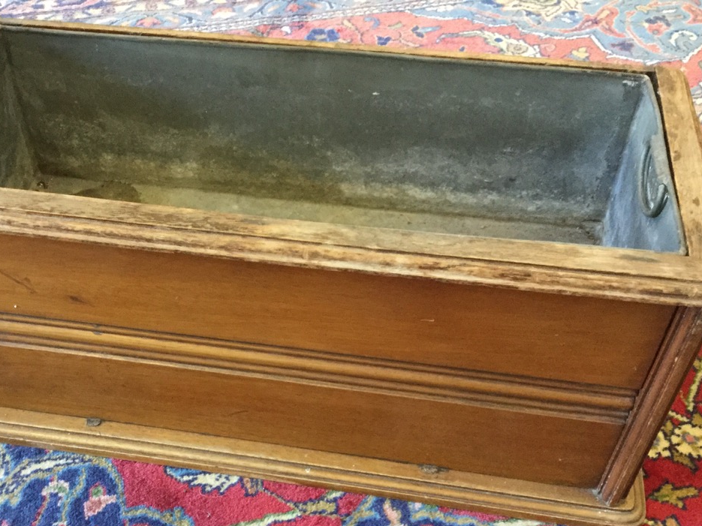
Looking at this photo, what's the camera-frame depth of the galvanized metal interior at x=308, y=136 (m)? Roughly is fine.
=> ~1.20 metres
